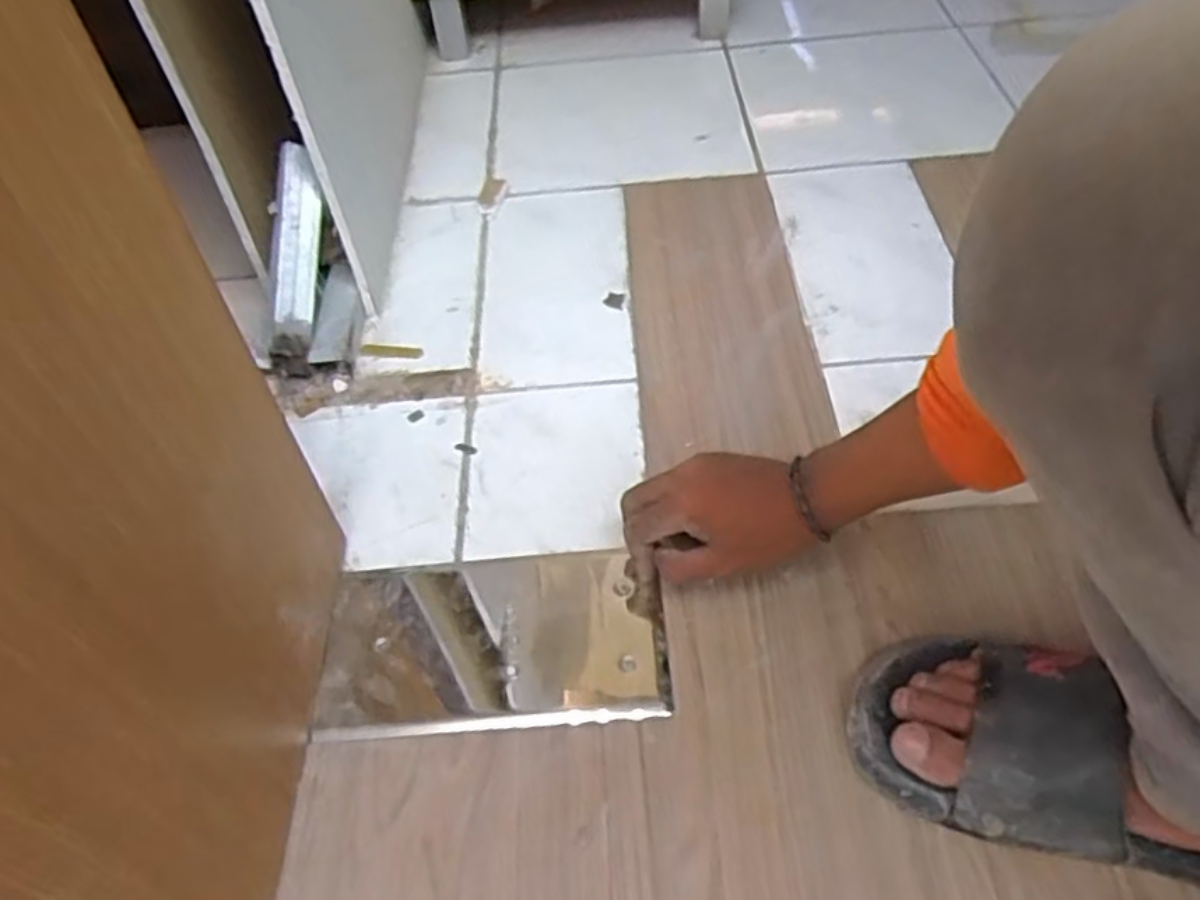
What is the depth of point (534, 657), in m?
0.597
